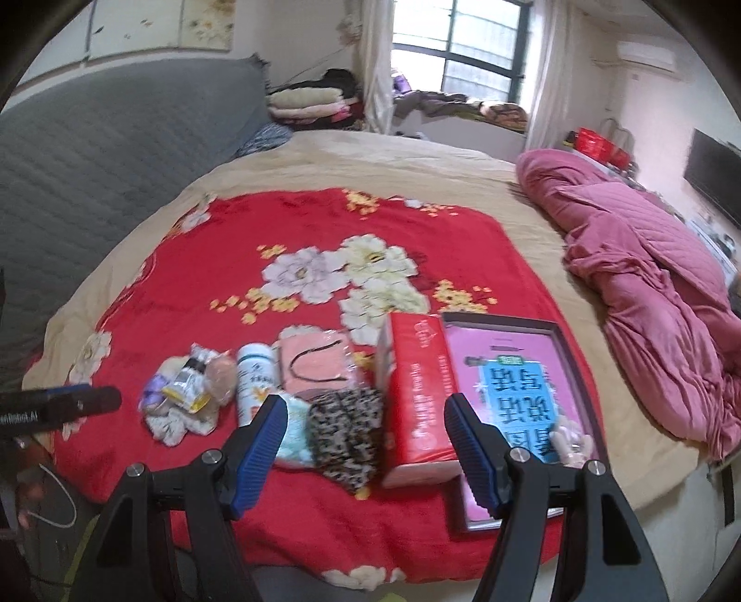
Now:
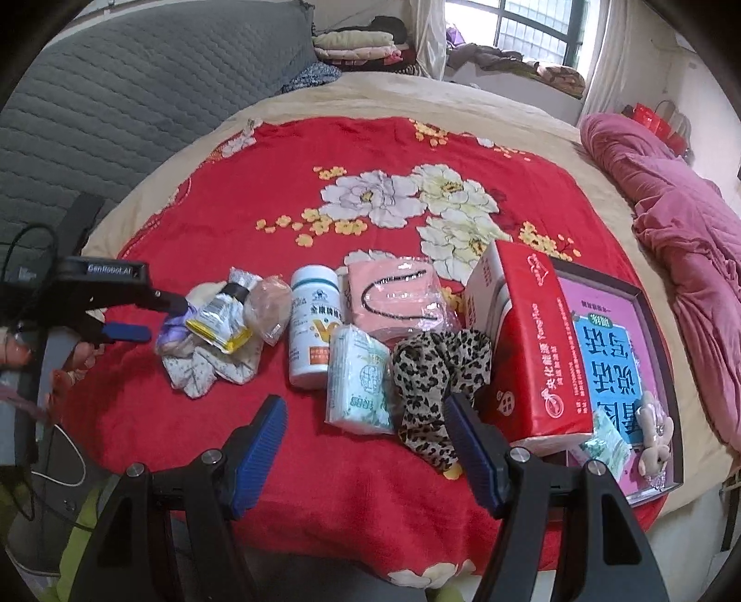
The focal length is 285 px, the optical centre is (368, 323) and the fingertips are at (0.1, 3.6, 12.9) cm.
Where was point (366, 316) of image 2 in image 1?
[292, 382]
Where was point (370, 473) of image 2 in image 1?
[299, 495]
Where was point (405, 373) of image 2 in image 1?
[317, 423]
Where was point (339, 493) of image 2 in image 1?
[277, 510]
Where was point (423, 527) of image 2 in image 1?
[344, 536]
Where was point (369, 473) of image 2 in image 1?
[298, 495]
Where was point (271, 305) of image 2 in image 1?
[220, 378]
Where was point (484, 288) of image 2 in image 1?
[381, 353]
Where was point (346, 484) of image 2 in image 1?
[282, 503]
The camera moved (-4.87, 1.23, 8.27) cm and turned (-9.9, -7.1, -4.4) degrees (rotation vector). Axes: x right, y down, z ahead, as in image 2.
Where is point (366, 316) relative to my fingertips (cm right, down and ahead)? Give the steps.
Same point in image 1: (292, 382)
Lens distortion: too large to triangulate
Estimated depth ≈ 25.6 cm
Right of the camera = (x − centre x) × depth ÷ focal length = (366 − 368) × 25.6 ÷ 285 = -0.2 cm
Down from the camera = (y − centre y) × depth ÷ focal length = (316 − 323) × 25.6 ÷ 285 = -0.6 cm
From the fingertips = (right, down, depth) − fingertips = (-0.2, -0.6, 25.6) − (0.1, 3.6, 12.9) = (-0.3, -4.2, 12.7) cm
Would closing now pinch that exact spot? no
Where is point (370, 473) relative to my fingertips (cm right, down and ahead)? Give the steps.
Same point in image 1: (299, 495)
Lens distortion: too large to triangulate
Estimated depth ≈ 19.1 cm
Right of the camera ≈ 0.2 cm
Down from the camera ≈ 11.1 cm
From the fingertips = (right, down, depth) − fingertips = (0.2, 11.1, 19.1) − (0.1, 3.6, 12.9) = (0.1, 7.5, 6.2) cm
Would closing now pinch that exact spot? no
